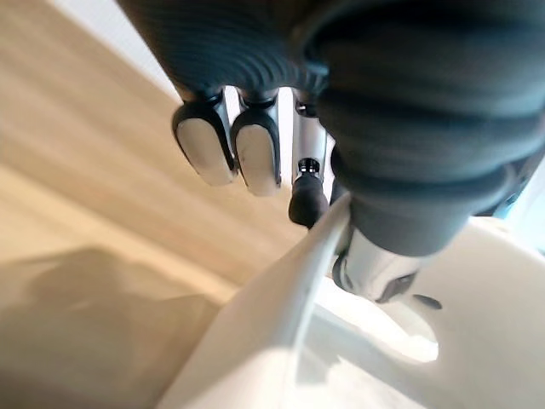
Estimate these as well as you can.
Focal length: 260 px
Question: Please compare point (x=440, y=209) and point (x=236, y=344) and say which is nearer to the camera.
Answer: Point (x=440, y=209).

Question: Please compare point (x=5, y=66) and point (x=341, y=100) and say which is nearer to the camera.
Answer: Point (x=341, y=100).

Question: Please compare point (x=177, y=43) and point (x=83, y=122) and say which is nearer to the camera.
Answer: Point (x=177, y=43).

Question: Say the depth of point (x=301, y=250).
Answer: 8.2 cm.

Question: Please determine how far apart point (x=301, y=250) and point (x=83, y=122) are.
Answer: 9.8 cm.

